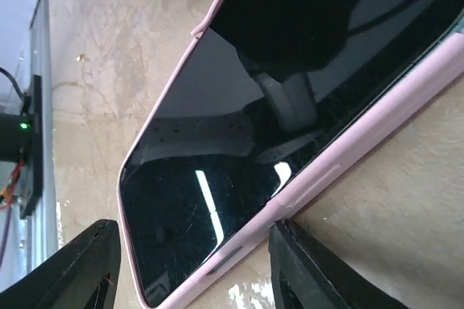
The phone is out of line with the gripper, and to fix that it must be moved in the image to the left.
If the phone were picked up and set down at the pink case at (442, 66), it would have traveled across the image to the right.
The vertical direction in the image that takes the gripper away from the phone is down.
